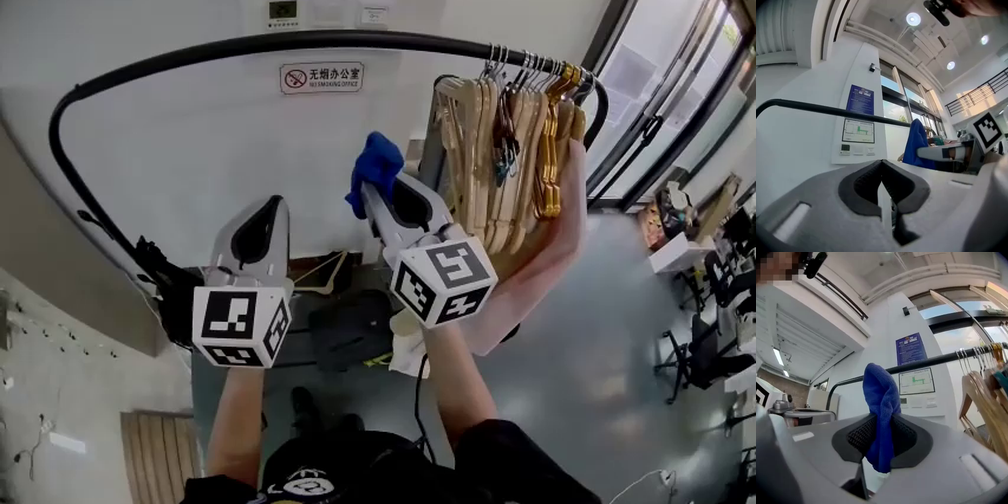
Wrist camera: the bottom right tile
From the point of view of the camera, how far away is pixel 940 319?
83.0cm

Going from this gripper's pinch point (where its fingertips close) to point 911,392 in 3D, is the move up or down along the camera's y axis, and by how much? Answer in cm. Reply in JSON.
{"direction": "down", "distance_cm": 7.5}

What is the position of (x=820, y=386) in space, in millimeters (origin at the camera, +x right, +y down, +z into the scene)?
(-3315, 446, 3403)

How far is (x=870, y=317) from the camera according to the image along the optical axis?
1682 mm

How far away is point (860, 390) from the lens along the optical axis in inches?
38.22

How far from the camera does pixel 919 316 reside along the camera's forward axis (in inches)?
30.84

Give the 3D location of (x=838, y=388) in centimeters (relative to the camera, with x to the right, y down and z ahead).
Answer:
(-84.7, 20.0, 135.5)

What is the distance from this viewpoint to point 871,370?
0.372 ft

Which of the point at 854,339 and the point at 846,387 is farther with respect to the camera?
the point at 846,387

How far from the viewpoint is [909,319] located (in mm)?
864

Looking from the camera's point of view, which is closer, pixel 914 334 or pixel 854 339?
pixel 914 334

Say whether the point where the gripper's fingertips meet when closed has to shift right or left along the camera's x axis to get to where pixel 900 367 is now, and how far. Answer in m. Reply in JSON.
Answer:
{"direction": "right", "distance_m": 0.060}

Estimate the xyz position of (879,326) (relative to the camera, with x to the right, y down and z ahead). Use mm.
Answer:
(-59, -990, 1249)

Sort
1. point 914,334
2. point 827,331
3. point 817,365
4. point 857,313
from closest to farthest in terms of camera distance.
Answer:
point 914,334 → point 827,331 → point 857,313 → point 817,365

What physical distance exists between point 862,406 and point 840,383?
54.4 cm

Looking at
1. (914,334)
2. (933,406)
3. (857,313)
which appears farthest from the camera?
(857,313)

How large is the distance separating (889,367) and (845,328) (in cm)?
91.5

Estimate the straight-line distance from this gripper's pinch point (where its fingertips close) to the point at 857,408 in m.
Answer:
0.940

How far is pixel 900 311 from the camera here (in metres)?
1.039

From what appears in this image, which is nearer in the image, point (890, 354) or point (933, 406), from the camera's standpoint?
point (933, 406)

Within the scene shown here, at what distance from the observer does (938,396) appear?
46.1 centimetres

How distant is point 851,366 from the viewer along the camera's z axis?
52.20 inches

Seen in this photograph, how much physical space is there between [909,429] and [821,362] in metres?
3.003

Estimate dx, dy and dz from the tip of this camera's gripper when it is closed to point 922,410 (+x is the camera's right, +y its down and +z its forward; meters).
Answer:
(0.307, 0.201, 0.394)

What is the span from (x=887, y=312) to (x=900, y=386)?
1.641 meters

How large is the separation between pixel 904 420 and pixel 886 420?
0.026m

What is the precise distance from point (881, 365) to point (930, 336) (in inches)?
24.90
